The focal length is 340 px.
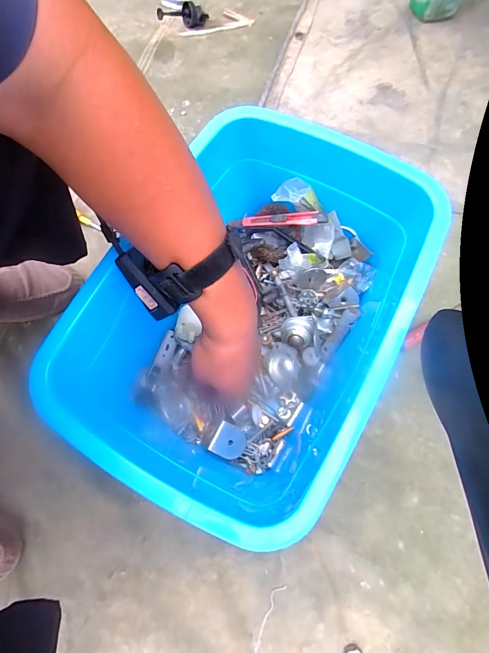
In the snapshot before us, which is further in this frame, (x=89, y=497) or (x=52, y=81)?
(x=89, y=497)

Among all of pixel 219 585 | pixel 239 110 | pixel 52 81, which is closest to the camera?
pixel 52 81

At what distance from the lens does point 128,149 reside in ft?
0.660

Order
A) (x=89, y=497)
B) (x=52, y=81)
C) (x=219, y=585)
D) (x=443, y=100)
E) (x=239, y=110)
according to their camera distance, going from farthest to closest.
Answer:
(x=443, y=100) > (x=89, y=497) > (x=219, y=585) > (x=239, y=110) > (x=52, y=81)

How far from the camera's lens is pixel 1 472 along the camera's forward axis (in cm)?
47.8

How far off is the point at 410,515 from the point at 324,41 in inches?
34.54

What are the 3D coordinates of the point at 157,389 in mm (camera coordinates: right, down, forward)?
(-126, 90, 489)

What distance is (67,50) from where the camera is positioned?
0.169m

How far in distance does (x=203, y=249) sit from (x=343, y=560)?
42.4cm

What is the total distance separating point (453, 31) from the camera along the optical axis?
69.3 cm

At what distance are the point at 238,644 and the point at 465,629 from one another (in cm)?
26.9

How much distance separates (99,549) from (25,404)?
23.4 cm

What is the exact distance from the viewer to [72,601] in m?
0.423

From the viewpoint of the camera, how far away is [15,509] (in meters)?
0.462

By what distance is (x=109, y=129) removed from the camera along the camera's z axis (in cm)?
19.3

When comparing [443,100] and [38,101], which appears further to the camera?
[443,100]

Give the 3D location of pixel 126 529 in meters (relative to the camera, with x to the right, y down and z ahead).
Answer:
(-0.159, 0.274, 0.458)

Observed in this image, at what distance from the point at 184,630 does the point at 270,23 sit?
1.073 metres

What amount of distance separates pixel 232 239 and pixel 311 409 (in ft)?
0.953

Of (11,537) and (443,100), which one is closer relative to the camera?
(11,537)

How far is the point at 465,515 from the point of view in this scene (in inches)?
17.15

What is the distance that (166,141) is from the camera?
0.217 metres

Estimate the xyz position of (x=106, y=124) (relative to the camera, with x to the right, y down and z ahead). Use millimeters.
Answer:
(-78, -114, 191)
